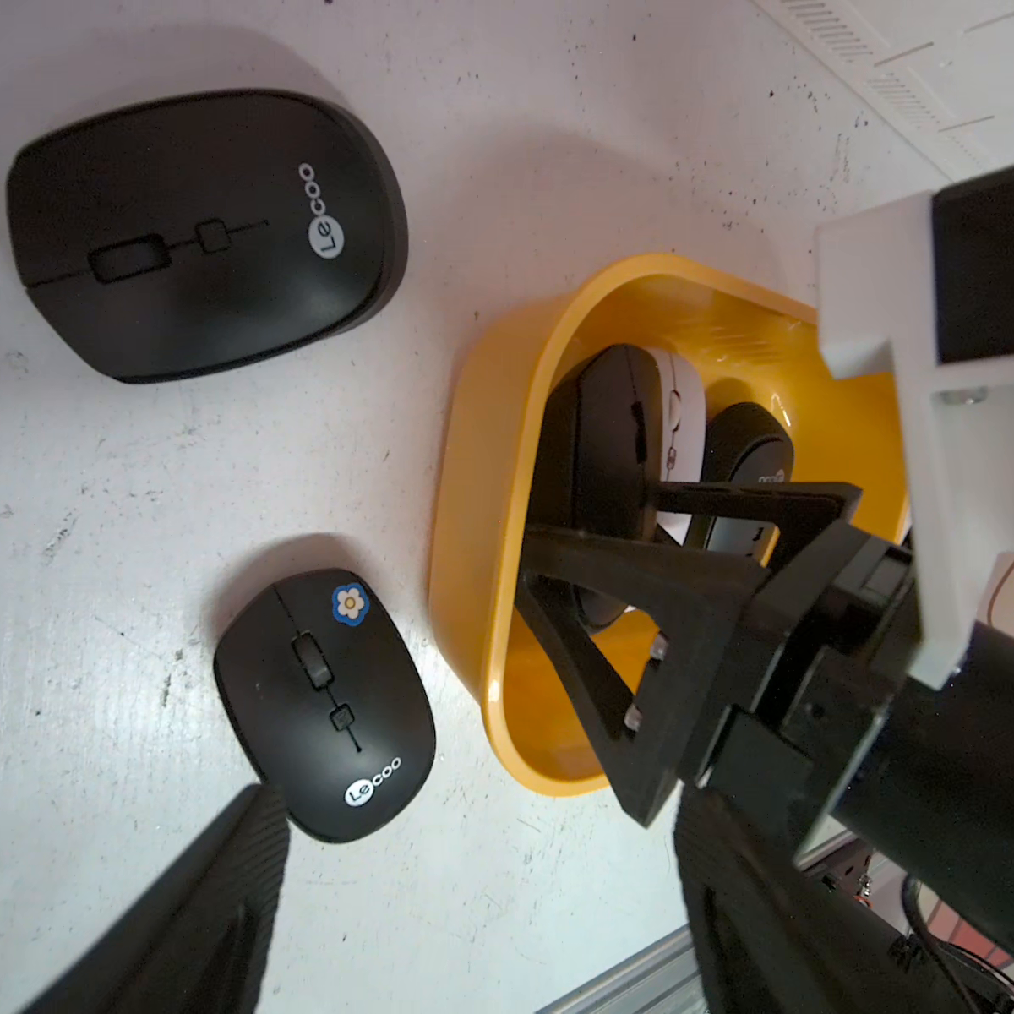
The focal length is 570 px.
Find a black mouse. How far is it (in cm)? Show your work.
Position in the image: (206, 220)
Edges: (19, 273), (399, 188)
Size in the image = √((399 - 19)² + (273 - 188)²) = 389 px
Physical size ≈ 9.4 cm
Depth = focal length · physical size / size in the image = 570 · 9.4 / 389 = 13.8 cm
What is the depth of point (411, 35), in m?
0.176
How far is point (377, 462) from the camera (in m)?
0.199
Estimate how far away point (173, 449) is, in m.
0.165
